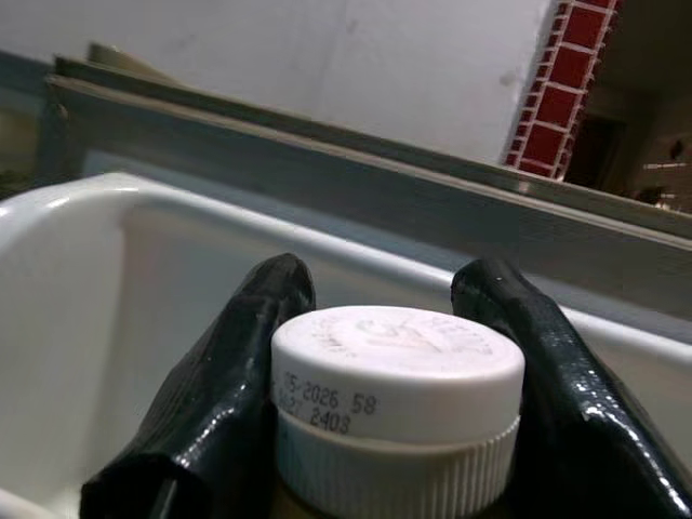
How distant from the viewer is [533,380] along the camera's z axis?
2.40 inches

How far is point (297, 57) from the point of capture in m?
0.61

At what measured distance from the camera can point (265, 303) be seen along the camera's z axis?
73mm

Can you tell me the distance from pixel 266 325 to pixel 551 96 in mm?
603

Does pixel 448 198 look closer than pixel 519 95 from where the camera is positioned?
Yes

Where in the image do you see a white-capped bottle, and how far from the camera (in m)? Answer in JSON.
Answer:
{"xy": [397, 406], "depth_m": 0.053}

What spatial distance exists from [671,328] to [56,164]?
0.931 feet

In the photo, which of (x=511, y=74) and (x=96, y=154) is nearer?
(x=96, y=154)

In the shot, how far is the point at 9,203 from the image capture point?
0.485ft

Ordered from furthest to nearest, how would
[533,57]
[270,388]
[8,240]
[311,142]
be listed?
1. [533,57]
2. [311,142]
3. [8,240]
4. [270,388]

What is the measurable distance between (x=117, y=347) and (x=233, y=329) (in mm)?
147

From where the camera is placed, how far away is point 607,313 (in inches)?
6.81

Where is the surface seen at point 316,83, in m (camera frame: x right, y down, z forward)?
(-0.042, -0.237, 0.609)

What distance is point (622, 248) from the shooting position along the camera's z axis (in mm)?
169

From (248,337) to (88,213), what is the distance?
5.23 inches

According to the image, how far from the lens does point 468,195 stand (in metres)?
0.18

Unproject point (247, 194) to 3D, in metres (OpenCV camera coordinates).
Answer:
(-0.045, -0.027, 0.199)

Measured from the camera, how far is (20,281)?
0.15 meters
